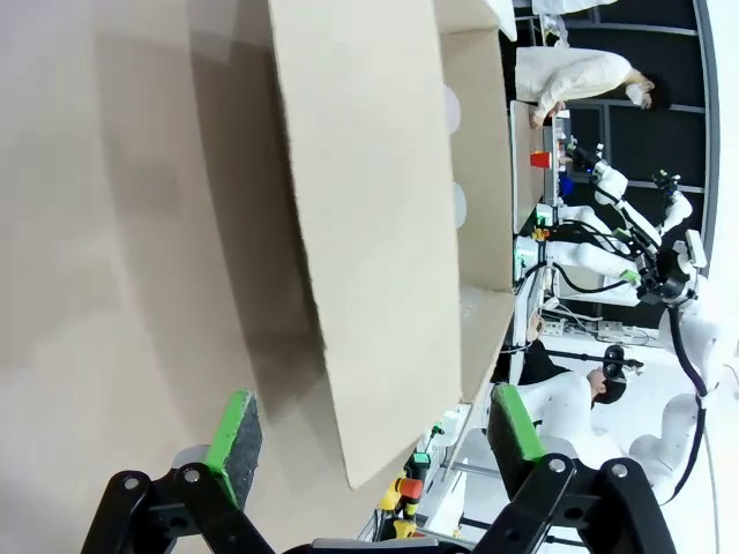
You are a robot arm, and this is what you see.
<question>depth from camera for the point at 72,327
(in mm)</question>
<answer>156 mm from the camera.</answer>
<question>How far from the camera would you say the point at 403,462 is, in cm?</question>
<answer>The camera is 51.0 cm from the point at 403,462.</answer>
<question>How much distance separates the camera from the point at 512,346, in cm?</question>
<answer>Close to 208.6 cm.</answer>
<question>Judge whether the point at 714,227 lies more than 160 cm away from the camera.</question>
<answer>Yes.</answer>
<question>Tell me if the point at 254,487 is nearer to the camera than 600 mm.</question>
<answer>Yes.</answer>
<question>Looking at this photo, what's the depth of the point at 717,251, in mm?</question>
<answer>Roughly 3369 mm from the viewpoint.</answer>
